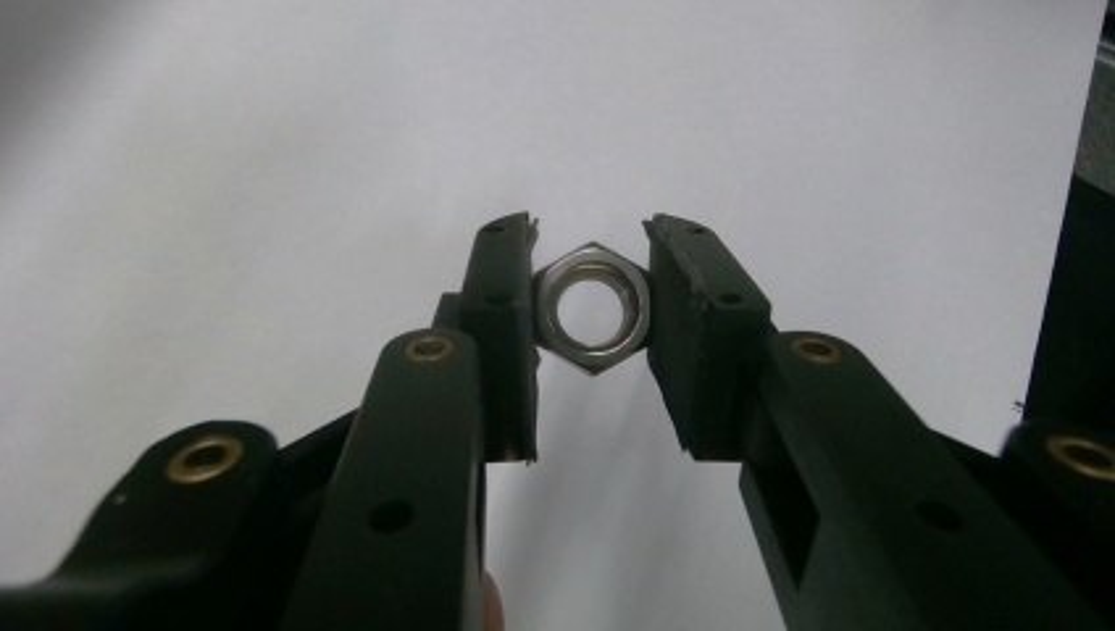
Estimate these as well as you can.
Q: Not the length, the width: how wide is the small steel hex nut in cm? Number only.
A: 2.2
